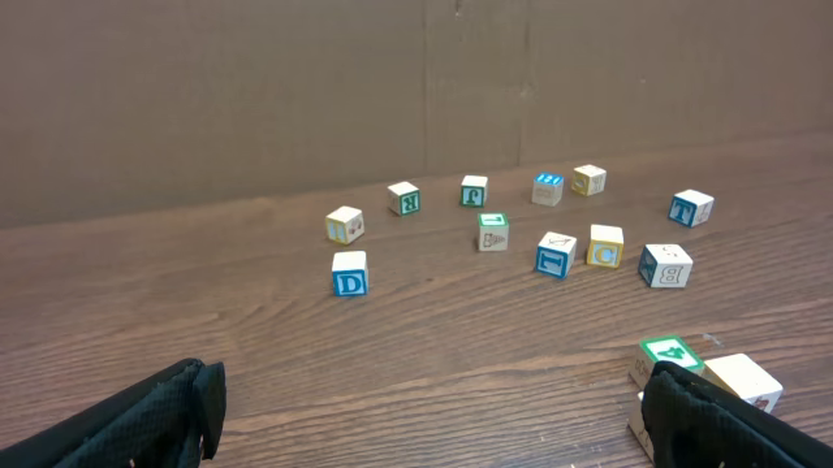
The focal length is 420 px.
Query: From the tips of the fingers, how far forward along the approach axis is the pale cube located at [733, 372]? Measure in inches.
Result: The forward offset of the pale cube located at [733, 372] from the gripper's fingertips along the tool axis is 5.0 inches.
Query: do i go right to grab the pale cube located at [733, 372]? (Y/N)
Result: Y
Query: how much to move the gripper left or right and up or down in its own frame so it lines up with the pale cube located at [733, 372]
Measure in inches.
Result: The alignment correction needed for the pale cube located at [733, 372] in the tool frame is 7.8 inches to the right and 4.7 inches down.
